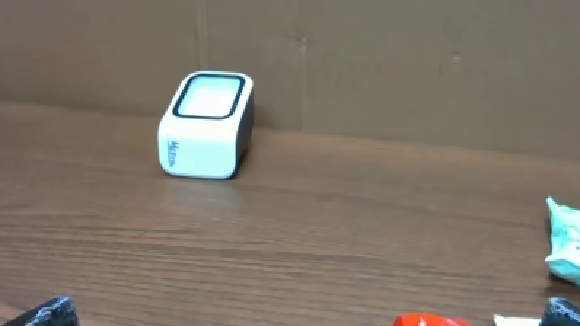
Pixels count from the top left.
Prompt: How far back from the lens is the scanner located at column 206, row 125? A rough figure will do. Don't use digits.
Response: fifty-two centimetres

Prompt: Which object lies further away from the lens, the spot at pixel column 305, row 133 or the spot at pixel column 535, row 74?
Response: the spot at pixel column 305, row 133

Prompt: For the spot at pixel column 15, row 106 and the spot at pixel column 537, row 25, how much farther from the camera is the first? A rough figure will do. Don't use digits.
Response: twenty-three centimetres

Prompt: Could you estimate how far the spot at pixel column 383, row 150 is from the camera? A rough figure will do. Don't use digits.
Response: sixty centimetres

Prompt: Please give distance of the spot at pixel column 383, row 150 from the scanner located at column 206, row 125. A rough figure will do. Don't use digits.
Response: twenty-two centimetres

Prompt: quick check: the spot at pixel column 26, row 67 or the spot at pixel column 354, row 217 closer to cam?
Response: the spot at pixel column 354, row 217

